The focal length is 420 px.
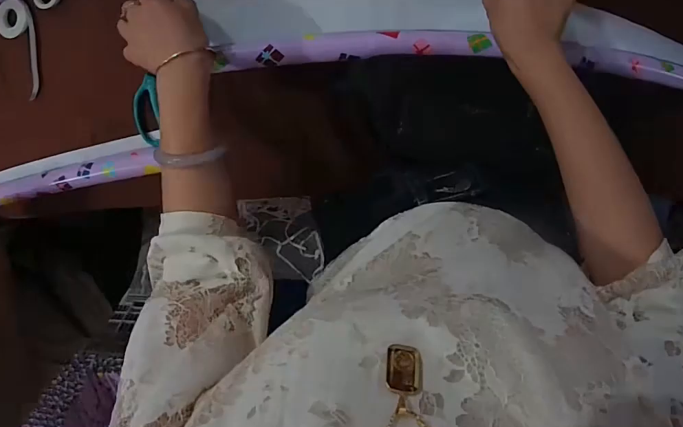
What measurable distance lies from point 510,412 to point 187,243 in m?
0.263

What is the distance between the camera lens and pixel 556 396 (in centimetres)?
16.8

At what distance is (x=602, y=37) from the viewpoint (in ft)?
1.228

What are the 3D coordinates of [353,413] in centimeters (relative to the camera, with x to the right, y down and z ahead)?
(0.9, 9.1, 17.9)

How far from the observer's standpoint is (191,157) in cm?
33.4

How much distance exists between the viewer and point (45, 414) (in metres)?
0.927

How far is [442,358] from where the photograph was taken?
0.205 metres

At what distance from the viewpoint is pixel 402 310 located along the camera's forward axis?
8.84 inches

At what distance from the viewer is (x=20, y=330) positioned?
19.43 inches

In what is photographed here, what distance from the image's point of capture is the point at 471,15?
0.375m

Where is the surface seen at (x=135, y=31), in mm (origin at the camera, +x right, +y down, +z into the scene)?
(-183, -178, 336)

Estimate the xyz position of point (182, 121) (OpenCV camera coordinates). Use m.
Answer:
(-0.129, -0.079, 0.327)

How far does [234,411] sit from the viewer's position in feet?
0.623
